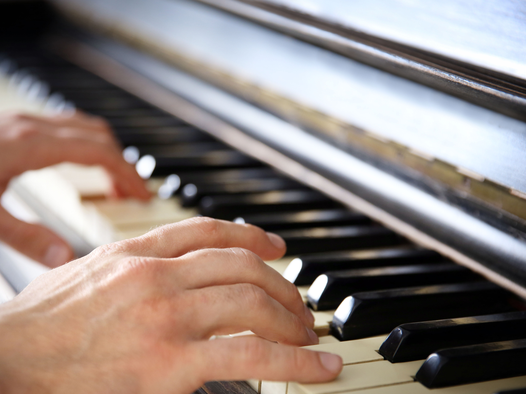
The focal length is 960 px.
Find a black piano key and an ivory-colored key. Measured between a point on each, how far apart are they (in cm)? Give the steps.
Black piano key: at (415, 306), depth: about 40.1 cm
Ivory-colored key: at (342, 385), depth: about 35.3 cm
Difference in the image plane: about 4.6 cm
Depth difference = 40.1 - 35.3 = 4.8 cm
Total distance = sqrt(difference in the image plane^2 + depth difference^2) = sqrt(4.6^2 + 4.8^2) = 6.6 cm
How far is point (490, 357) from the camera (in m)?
0.361
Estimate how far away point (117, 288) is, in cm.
35.8
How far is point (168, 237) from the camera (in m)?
0.392
